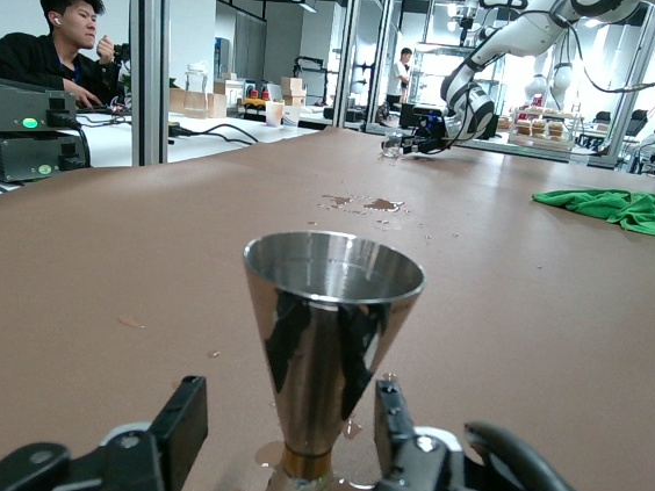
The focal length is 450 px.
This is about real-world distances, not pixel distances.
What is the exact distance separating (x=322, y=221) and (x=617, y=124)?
2021mm

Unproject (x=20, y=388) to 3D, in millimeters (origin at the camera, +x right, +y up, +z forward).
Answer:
(-154, -72, 220)

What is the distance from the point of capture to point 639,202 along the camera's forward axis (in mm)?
782

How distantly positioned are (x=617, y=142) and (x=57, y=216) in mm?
2294

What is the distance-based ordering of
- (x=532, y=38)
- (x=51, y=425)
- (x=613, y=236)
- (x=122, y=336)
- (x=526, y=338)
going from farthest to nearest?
1. (x=532, y=38)
2. (x=613, y=236)
3. (x=526, y=338)
4. (x=122, y=336)
5. (x=51, y=425)

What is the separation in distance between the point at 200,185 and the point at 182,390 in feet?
1.762

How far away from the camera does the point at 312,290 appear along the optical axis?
133mm

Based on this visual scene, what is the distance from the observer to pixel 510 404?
10.25 inches

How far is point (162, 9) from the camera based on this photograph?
596 mm

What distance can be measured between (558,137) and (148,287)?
8.112ft

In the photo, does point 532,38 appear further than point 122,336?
Yes

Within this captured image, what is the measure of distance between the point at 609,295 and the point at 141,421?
434 millimetres

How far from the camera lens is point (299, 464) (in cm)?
13.4

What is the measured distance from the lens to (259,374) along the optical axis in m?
0.256

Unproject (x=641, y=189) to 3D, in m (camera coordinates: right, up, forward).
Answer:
(0.817, 0.145, 1.177)

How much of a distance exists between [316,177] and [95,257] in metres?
0.497

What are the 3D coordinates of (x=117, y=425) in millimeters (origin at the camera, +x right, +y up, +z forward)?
(-97, -84, 206)

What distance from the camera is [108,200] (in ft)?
1.720

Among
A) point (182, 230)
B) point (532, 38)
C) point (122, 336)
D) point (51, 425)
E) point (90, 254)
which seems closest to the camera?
point (51, 425)

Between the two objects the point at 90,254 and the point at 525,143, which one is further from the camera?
the point at 525,143

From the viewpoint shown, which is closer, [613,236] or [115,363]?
[115,363]

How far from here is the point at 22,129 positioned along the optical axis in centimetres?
58.7

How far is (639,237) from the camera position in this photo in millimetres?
693
